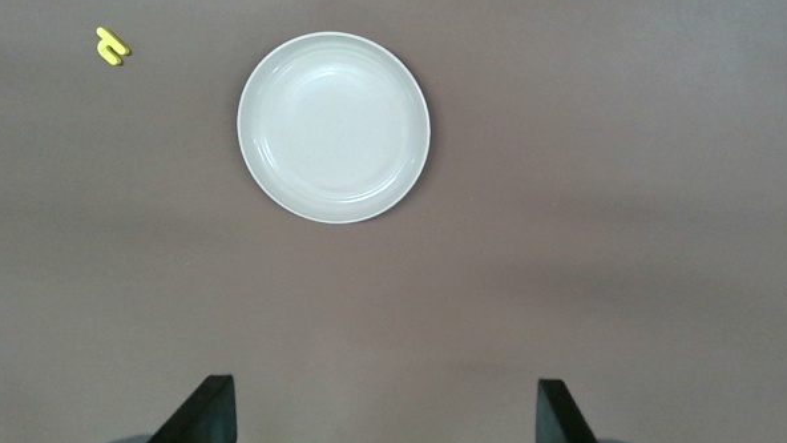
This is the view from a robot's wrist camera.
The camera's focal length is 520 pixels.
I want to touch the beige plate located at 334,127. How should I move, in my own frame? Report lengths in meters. left by 0.082, up by 0.095, forward by 0.399
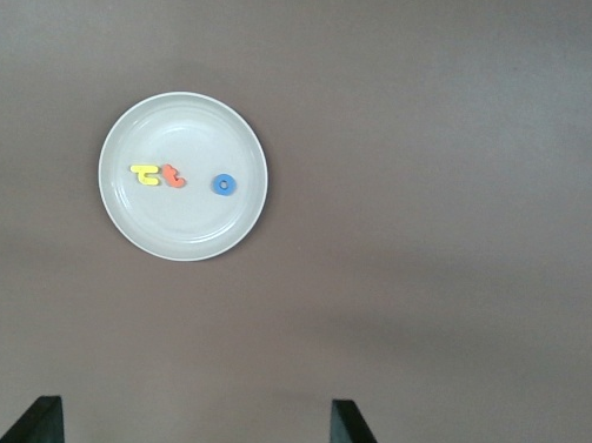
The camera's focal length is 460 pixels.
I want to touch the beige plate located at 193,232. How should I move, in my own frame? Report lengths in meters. left by 0.032, up by 0.027, forward by 0.411
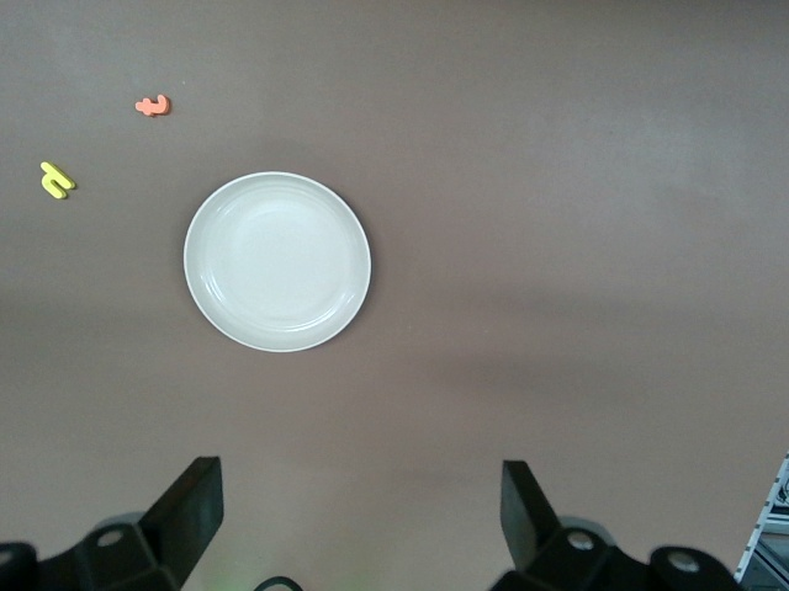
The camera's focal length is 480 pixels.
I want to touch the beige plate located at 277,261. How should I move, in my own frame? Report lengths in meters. left by 0.119, up by 0.057, forward by 0.377
